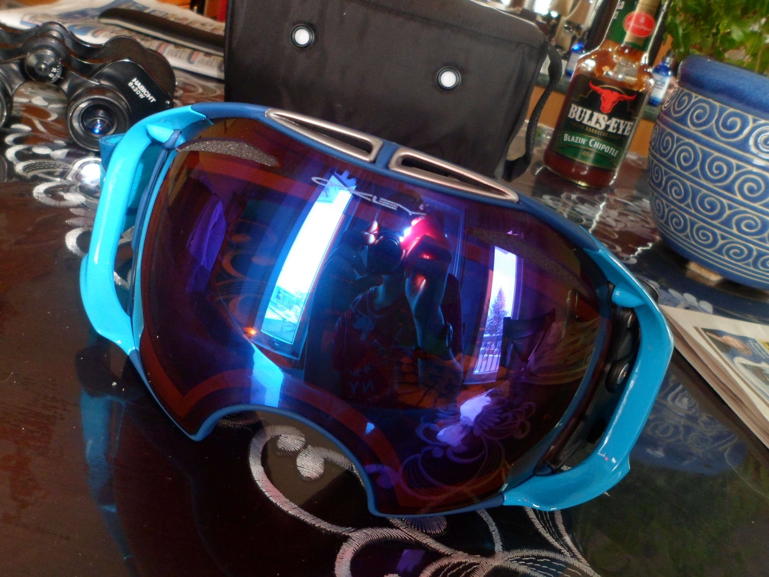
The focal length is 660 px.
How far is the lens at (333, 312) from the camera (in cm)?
21.1
